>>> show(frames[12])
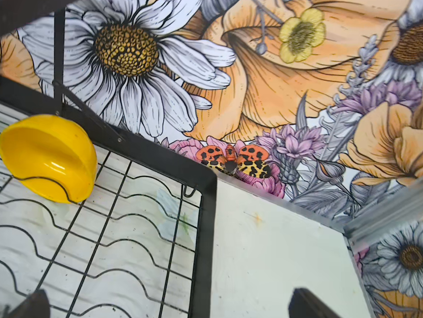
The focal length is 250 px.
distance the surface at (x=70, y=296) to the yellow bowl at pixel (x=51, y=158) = 15.4 centimetres.
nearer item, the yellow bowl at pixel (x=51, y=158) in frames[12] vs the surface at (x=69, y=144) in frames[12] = The surface at (x=69, y=144) in frames[12].
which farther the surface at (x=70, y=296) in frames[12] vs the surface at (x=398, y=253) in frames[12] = The surface at (x=398, y=253) in frames[12].
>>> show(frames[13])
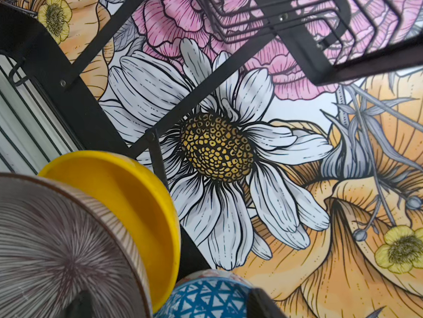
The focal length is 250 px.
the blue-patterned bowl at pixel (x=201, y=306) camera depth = 17.4 centimetres.
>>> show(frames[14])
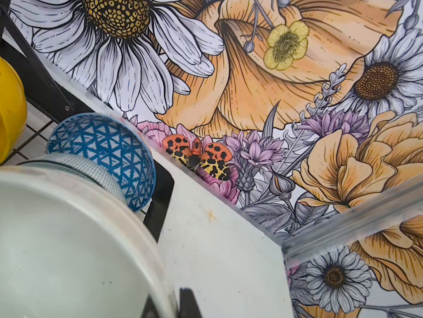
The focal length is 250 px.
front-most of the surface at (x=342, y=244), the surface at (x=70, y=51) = The surface at (x=70, y=51).
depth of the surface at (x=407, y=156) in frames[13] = 31.8 centimetres.
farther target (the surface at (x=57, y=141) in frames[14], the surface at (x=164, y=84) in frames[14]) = The surface at (x=164, y=84) in frames[14].
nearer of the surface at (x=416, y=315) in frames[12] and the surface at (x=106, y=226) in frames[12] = The surface at (x=106, y=226) in frames[12].
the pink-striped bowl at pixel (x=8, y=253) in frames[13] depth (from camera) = 11.2 centimetres.
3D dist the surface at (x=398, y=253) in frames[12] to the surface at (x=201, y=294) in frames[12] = 43.8 centimetres.
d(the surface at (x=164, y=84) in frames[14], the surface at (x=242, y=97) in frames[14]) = 13.2 centimetres.
